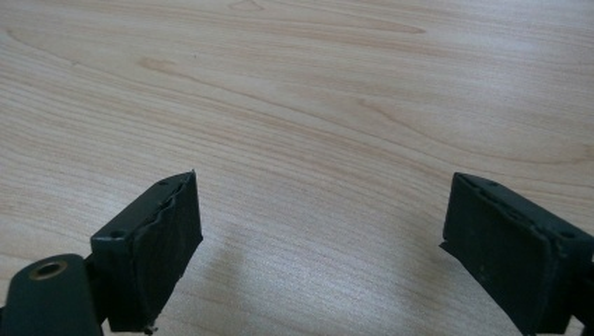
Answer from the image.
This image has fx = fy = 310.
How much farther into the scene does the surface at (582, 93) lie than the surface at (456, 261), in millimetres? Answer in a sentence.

It's 34 mm deeper.

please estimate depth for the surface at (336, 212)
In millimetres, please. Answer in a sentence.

The depth is 117 mm.

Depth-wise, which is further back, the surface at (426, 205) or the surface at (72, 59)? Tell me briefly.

The surface at (72, 59), by depth.

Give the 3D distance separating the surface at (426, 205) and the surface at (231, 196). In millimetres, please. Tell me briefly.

About 76 mm.

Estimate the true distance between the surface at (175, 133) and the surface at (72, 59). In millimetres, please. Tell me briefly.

Straight line: 84 mm.

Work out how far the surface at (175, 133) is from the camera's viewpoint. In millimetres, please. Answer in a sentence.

I'd say 137 mm.

